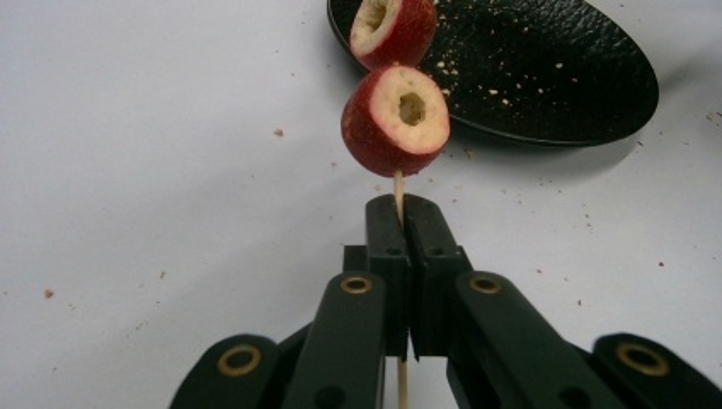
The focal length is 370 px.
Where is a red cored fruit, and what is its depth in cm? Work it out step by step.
Location: (394, 120)
Opposite edges: (366, 168), (426, 77)
Span in the image = √((426 - 366)² + (168 - 77)²) = 109 px
Actual span ≈ 2.6 cm
Distance = focal length × actual span / span in the image = 370 × 2.6 / 109 = 8.8 cm
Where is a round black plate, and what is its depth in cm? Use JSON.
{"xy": [542, 72], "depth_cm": 23.3}
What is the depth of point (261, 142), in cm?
17.6
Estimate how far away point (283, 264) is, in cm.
14.1
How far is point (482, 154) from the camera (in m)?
0.19
